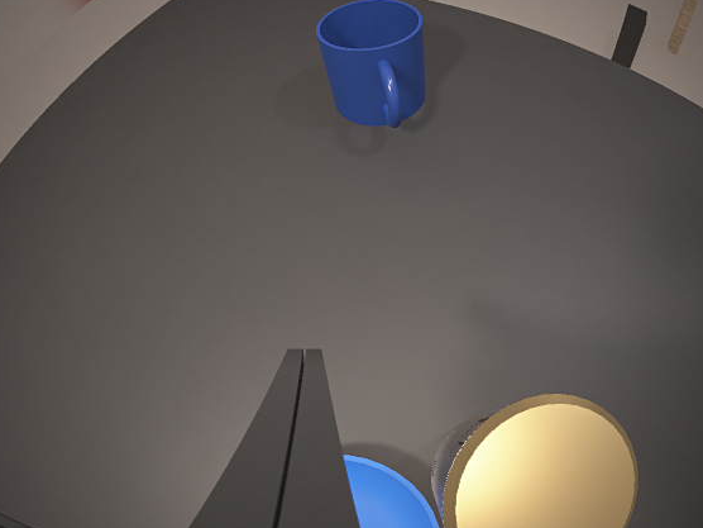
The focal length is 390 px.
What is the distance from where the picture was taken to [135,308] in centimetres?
28.7

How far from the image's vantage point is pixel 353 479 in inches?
8.06

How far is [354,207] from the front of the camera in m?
0.294

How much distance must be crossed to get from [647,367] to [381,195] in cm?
23.4

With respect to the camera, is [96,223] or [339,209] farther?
[96,223]

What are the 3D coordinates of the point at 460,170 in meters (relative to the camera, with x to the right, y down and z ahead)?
(0.086, -0.073, 0.294)

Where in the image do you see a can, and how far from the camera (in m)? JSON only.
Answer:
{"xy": [535, 477], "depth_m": 0.107}

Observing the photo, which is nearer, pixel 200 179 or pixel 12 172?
pixel 200 179

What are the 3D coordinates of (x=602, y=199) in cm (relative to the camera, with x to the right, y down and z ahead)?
(19.8, -4.9, 26.3)

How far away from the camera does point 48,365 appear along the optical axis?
27.7 centimetres

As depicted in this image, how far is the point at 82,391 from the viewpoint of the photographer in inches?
10.31

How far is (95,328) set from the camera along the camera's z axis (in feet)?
0.936

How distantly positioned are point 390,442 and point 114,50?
70.3cm

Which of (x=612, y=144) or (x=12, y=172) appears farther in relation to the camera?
(x=12, y=172)

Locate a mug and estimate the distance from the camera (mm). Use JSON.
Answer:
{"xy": [364, 65], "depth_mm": 267}

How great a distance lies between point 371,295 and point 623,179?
0.232 m

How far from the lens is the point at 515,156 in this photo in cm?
29.2

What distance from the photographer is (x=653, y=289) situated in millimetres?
226

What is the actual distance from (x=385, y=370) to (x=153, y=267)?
0.207 meters
